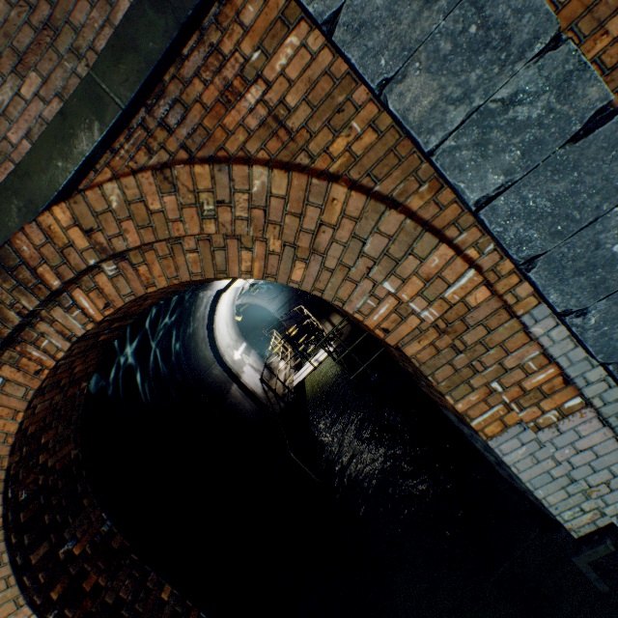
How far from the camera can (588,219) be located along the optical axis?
4.95 feet

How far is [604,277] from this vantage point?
1579 millimetres

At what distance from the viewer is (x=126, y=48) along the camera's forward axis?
172cm

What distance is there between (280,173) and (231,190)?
31 centimetres

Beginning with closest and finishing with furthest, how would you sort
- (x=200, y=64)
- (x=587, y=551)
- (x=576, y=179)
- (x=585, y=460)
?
1. (x=576, y=179)
2. (x=200, y=64)
3. (x=585, y=460)
4. (x=587, y=551)

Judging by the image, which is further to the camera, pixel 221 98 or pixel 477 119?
pixel 221 98

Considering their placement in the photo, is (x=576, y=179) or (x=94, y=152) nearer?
(x=576, y=179)

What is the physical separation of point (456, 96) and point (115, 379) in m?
5.30

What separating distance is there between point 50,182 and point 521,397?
323 cm

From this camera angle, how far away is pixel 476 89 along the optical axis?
1431 millimetres

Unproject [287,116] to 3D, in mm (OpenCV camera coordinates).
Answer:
(-127, -1123, 1801)

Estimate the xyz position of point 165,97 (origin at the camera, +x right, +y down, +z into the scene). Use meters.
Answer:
(-0.86, -1.27, 1.86)

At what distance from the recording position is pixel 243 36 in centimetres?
172

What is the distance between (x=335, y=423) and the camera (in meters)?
8.02

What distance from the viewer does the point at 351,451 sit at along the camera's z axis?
650cm

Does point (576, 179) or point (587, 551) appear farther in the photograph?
point (587, 551)

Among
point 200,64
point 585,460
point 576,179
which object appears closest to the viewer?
point 576,179

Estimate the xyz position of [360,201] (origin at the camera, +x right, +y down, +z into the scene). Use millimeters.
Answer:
(289, -602, 1727)

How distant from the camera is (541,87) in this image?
1377 millimetres

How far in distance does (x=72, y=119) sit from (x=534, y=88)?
8.04 feet

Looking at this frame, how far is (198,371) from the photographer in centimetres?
823

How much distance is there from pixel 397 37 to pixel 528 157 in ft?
2.74

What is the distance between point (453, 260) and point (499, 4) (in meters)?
1.11
